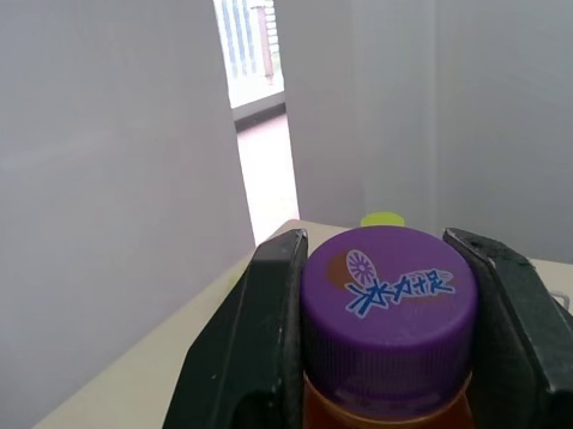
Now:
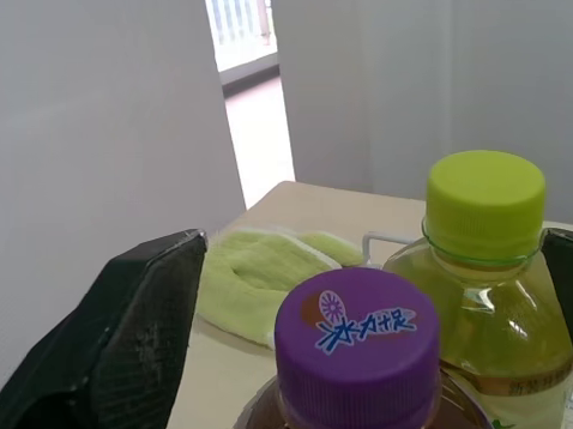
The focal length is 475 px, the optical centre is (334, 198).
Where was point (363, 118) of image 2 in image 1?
[358, 165]
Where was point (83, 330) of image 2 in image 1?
on the gripper
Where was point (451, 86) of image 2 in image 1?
[433, 137]
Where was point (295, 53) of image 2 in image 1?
[302, 111]
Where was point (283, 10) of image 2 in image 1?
[292, 77]
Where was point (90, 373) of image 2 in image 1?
on the gripper
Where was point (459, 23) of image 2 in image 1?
[438, 86]
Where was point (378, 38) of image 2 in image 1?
[370, 102]
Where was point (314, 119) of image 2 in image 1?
[317, 165]
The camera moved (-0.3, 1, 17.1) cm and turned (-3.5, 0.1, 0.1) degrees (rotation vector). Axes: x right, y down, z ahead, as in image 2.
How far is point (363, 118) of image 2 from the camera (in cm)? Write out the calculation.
Match in image 1: (358, 165)
Lens distortion: small
With the camera's turn undone = (358, 165) rotated by (3.5, -0.1, -0.1) degrees = (357, 136)
Disparity in y = 136 - 118 = 18 px
Pixels from centre = 136 - 198 = -62 px
Depth = (focal length × move down - pixels from centre × move ahead) / disparity = (475 × 1 - (-62) × 17.1) / 18 = (475 - (-1060.2)) / 18 = 1535.2 / 18 = 85.3 cm
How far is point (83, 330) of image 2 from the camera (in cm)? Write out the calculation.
Match in image 1: it moves with the camera, so can't triangulate
Depth ≈ 6.2 cm
